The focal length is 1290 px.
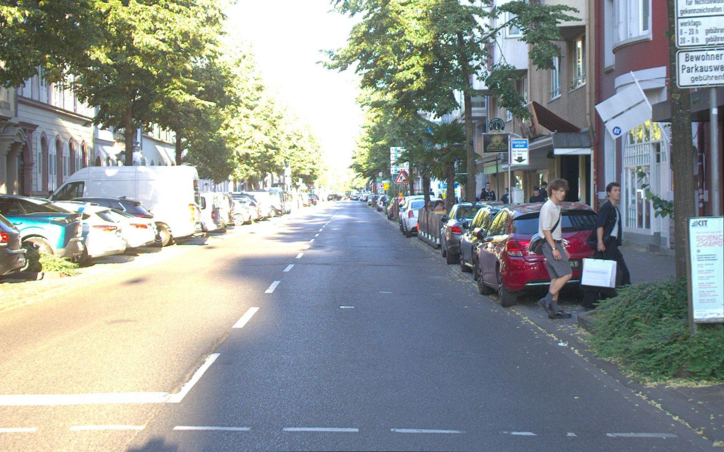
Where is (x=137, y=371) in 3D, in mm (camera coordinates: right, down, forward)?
(-1973, 1328, 11495)

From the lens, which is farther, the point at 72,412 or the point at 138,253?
the point at 138,253

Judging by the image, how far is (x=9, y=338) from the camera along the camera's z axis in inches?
577

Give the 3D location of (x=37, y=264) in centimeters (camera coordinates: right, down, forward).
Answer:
(-642, 85, 2579)

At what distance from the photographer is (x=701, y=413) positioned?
955 cm

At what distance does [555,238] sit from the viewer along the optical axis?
1634 centimetres

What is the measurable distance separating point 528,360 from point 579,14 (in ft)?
82.8

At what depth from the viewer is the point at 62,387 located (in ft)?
34.7

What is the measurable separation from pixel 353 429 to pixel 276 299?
10.8 metres

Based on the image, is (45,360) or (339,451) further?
(45,360)

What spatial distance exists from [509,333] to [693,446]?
22.3 ft

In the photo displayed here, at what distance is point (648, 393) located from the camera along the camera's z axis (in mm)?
10560

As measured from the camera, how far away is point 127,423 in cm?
880

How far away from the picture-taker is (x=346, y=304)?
19.0 meters

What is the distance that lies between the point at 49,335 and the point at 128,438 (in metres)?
7.01

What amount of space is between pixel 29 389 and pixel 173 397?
138 cm

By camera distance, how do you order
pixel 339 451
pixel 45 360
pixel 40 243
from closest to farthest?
pixel 339 451 < pixel 45 360 < pixel 40 243

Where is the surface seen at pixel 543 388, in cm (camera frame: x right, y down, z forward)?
(155, 140, 1092)

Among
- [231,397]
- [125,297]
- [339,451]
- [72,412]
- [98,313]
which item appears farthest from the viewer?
[125,297]

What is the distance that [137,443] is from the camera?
811cm

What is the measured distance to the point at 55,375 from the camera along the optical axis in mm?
11372

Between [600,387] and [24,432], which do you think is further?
[600,387]

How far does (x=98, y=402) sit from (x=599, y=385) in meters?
4.24
